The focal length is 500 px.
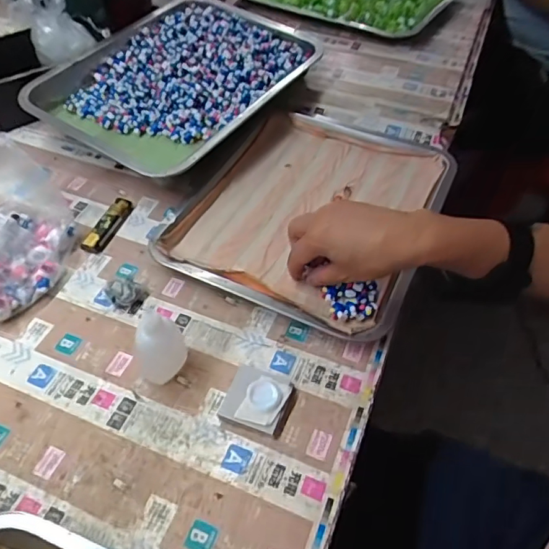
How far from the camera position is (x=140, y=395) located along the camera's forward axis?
16.76 inches

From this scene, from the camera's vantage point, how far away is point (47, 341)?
46.0 centimetres

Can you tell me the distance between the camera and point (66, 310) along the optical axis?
0.481 metres

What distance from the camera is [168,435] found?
402 millimetres

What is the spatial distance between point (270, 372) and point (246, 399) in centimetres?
3.9

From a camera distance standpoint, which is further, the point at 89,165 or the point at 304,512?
the point at 89,165

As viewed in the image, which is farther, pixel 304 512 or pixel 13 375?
pixel 13 375

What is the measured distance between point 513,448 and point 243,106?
36.37 inches

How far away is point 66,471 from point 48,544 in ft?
0.193

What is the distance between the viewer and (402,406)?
1.121 m

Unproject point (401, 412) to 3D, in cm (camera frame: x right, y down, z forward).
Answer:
(28.6, 31.1, 111.4)

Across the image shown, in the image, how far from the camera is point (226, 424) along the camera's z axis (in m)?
0.406

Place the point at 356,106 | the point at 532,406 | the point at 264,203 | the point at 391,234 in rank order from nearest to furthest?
the point at 391,234, the point at 264,203, the point at 356,106, the point at 532,406

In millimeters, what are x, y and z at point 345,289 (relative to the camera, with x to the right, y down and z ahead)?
(68, 14, 474)

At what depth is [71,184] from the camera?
0.591 metres

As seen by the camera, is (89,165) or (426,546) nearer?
(426,546)

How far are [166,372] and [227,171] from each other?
10.44 inches

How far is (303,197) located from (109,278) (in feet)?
0.767

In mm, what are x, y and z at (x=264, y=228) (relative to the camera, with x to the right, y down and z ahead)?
(-11, -51, 551)

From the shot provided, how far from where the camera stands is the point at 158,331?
396 mm

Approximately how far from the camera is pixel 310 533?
0.354 meters

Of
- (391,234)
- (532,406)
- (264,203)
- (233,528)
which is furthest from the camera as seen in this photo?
(532,406)

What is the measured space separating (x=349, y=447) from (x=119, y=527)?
181 millimetres
